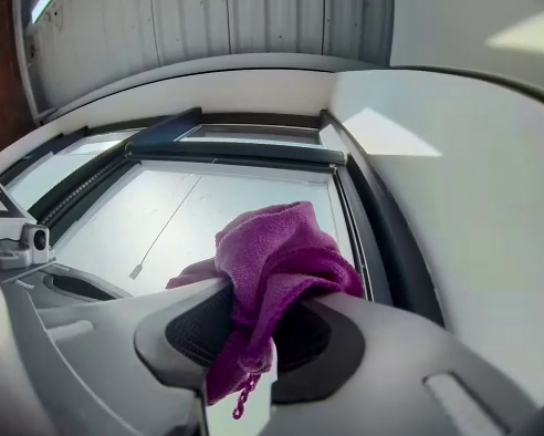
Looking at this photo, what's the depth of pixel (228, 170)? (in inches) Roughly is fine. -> 22 inches.
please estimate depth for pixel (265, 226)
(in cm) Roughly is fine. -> 10 centimetres.
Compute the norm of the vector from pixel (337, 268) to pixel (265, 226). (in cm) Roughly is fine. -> 5 centimetres.
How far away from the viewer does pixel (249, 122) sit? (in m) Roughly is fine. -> 1.01 metres.
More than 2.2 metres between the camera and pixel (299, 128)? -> No.
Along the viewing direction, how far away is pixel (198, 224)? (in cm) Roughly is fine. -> 40 centimetres.
